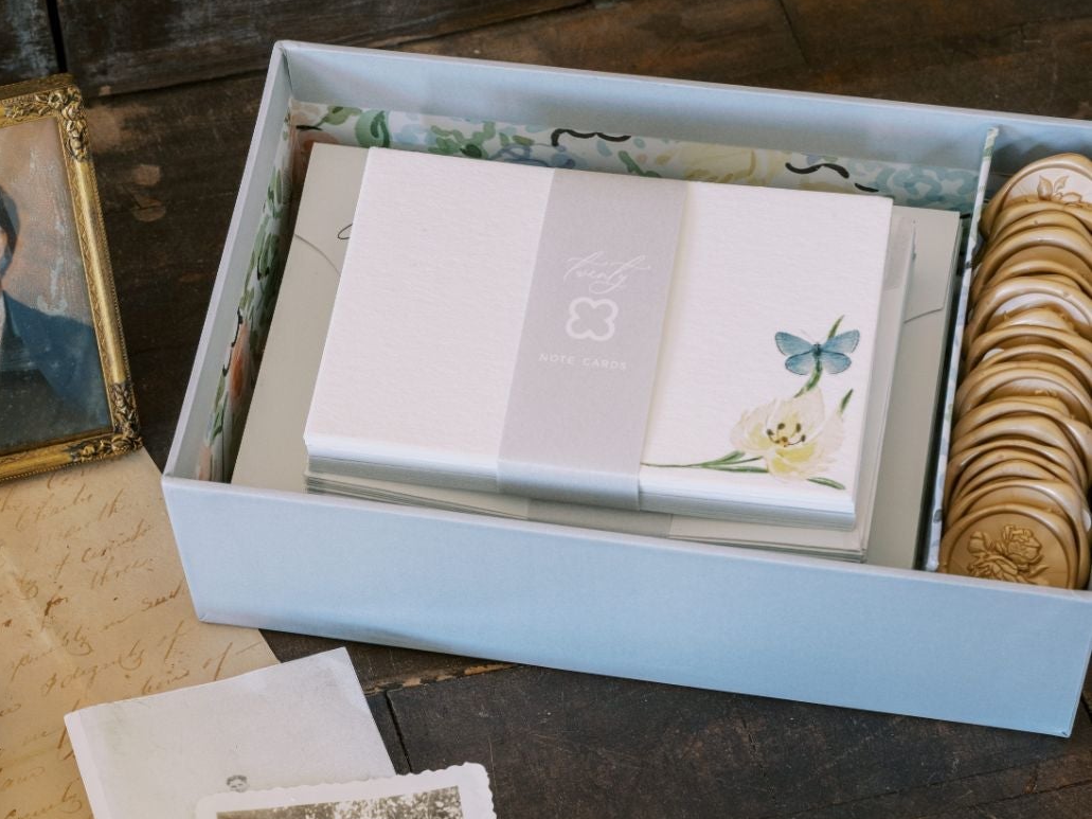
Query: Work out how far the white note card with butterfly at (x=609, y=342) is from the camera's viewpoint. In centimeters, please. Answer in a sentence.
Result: The z-distance from the camera to the white note card with butterfly at (x=609, y=342) is 70.5cm.
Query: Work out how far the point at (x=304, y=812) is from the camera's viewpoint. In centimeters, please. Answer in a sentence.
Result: The z-distance from the camera to the point at (x=304, y=812) is 68.6cm.
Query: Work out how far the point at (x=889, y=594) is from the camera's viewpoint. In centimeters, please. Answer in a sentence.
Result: The z-distance from the camera to the point at (x=889, y=594) is 66.7cm.
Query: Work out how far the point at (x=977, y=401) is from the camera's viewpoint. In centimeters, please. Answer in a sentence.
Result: The z-distance from the camera to the point at (x=977, y=401) is 71.4cm.
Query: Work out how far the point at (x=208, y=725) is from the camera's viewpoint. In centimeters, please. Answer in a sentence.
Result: The z-distance from the camera to the point at (x=208, y=725) is 70.5cm.
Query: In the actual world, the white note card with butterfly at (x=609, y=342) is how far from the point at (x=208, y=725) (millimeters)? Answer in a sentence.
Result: Measured in 3D, the distance from the white note card with butterfly at (x=609, y=342) to the point at (x=208, y=725) is 133mm.
